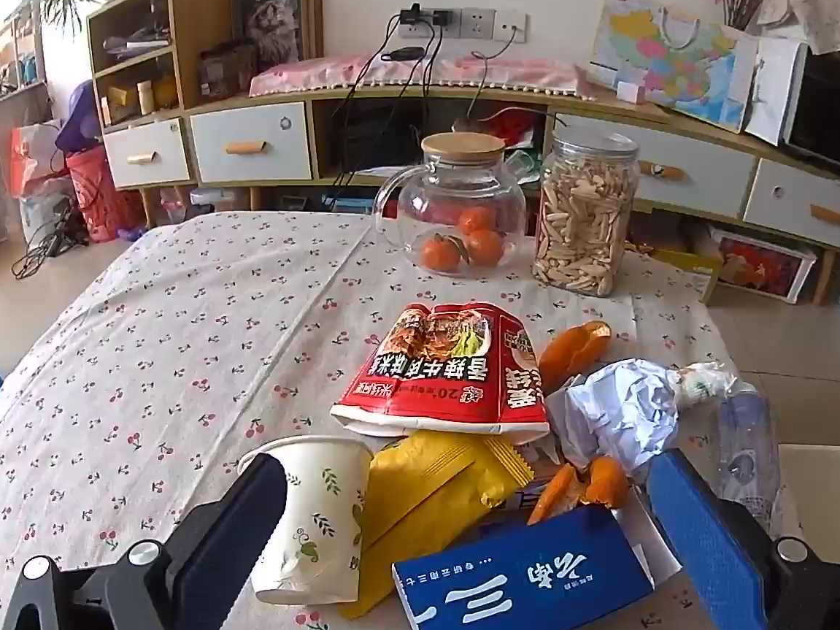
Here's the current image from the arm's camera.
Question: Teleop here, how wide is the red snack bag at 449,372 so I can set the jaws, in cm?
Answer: About 11.4cm across.

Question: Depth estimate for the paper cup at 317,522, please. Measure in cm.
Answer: Around 18.9cm.

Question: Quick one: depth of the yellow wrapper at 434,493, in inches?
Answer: It's roughly 8.9in from the lens.

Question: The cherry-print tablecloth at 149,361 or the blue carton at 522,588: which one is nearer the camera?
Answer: The blue carton is closer to the camera.

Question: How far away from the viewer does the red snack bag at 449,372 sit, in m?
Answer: About 0.254m from the camera.

